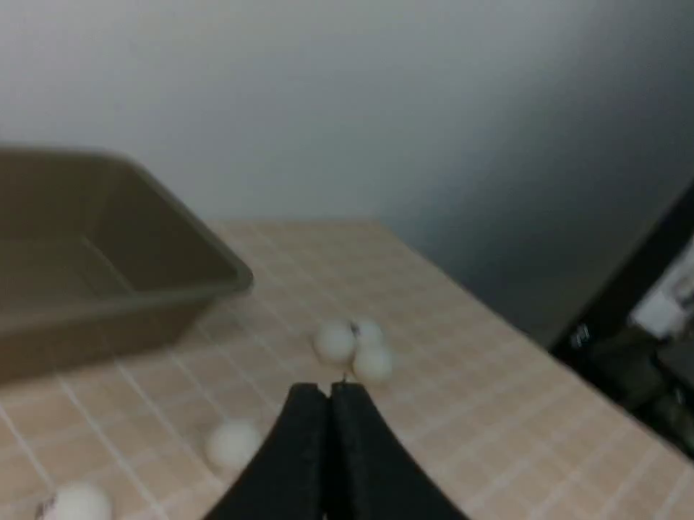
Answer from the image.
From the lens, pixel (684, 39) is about 131.7 cm away.
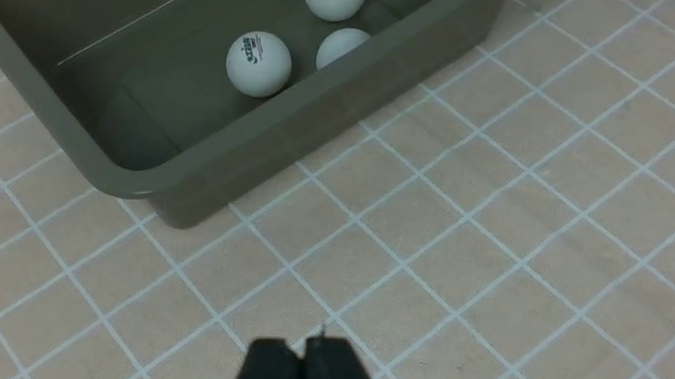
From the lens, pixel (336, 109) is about 49.8 cm away.
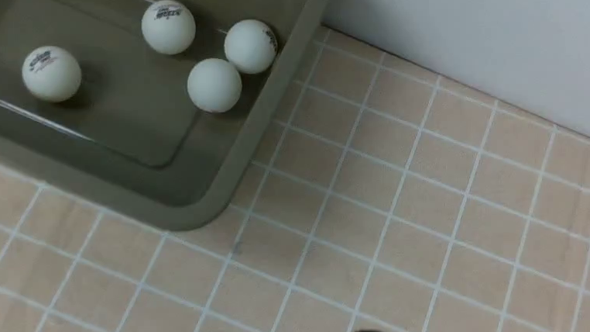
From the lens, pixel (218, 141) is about 51.6 cm away.
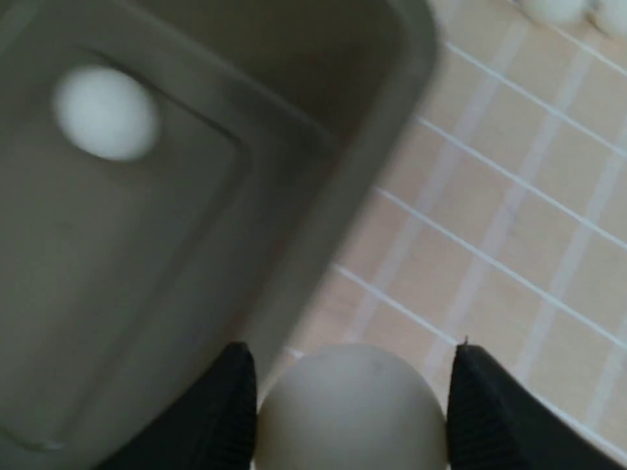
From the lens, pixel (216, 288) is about 28.1 cm away.
